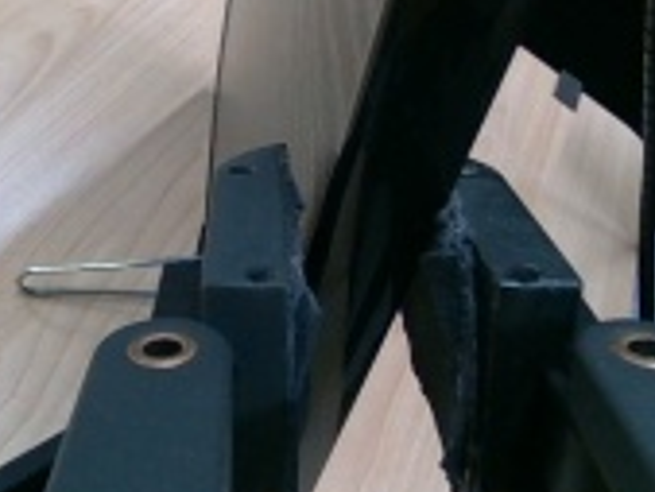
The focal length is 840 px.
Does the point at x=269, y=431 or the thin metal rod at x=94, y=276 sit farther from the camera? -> thin metal rod at x=94, y=276
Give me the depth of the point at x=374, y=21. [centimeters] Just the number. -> 8
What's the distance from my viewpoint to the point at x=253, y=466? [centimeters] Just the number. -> 8
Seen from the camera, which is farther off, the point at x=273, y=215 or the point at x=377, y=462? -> point at x=377, y=462
